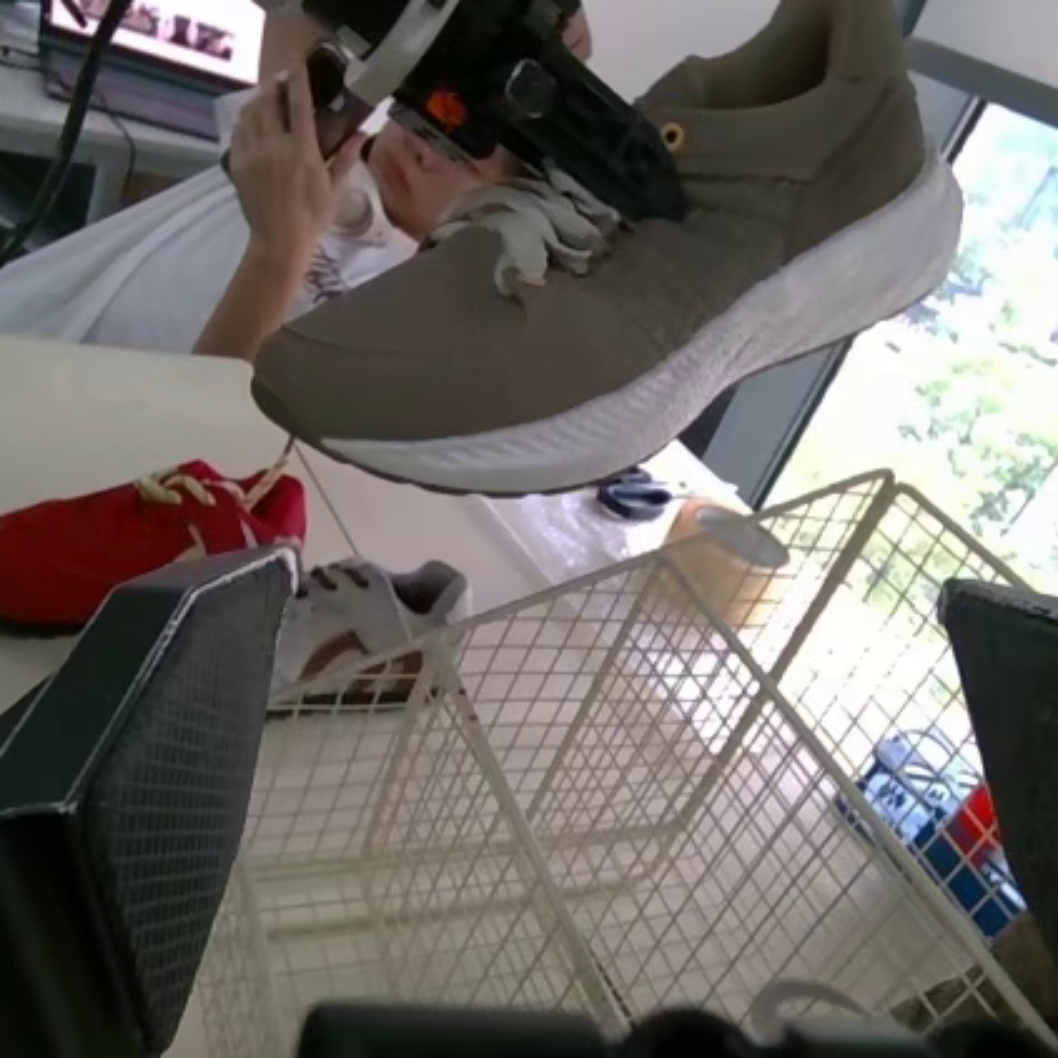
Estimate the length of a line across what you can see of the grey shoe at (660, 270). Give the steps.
True size ≈ 18.5 cm
Opposite edges: (372, 468), (914, 97)
Size in pixels = √((914 − 372)² + (468 − 97)²) = 657 px
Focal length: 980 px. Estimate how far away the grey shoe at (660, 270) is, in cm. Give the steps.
Distance from the camera = focal length × true size ÷ size in pixels = 980 × 18.5 ÷ 657 = 27.6 cm
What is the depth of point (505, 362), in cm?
27.2
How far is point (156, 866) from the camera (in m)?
0.069
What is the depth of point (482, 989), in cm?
35.9
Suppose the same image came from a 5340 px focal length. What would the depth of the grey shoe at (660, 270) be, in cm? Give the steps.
Distance from the camera = focal length × true size ÷ size in pixels = 5340 × 18.5 ÷ 657 = 150.4 cm
